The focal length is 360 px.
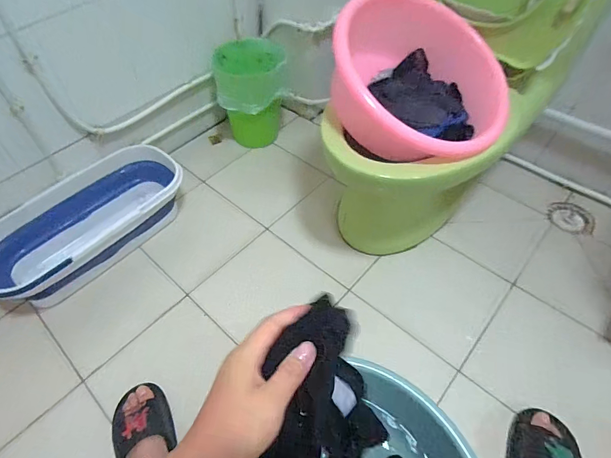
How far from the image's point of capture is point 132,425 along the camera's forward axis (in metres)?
0.673

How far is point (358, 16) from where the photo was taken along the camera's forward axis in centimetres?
86.2

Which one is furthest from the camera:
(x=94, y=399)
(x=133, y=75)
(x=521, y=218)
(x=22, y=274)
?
(x=521, y=218)

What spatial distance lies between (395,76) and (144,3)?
715 mm

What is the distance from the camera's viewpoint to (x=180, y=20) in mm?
1057

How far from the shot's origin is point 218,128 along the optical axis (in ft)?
4.511

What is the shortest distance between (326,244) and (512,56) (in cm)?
61.4

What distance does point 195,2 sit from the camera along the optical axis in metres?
1.060

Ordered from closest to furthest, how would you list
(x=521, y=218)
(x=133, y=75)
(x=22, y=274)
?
(x=22, y=274), (x=133, y=75), (x=521, y=218)

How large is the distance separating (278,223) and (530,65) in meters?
0.691

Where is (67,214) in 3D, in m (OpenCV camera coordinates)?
(-0.671, -0.041, 0.960)

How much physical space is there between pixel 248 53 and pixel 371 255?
0.743 metres

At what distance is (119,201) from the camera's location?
1.009 meters

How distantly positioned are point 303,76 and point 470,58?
694mm

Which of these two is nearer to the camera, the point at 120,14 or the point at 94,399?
the point at 94,399

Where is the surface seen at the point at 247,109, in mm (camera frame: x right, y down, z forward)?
(-187, -376, 1125)

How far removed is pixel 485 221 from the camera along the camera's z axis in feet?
3.794

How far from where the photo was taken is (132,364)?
0.829m

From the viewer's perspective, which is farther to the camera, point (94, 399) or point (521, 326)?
point (521, 326)

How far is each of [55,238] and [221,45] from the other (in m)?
0.783

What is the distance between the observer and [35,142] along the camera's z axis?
2.831ft

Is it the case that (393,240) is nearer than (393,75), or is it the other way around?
(393,75)

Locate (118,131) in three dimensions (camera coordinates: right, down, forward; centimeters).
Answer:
(-56.5, -29.4, 104.1)
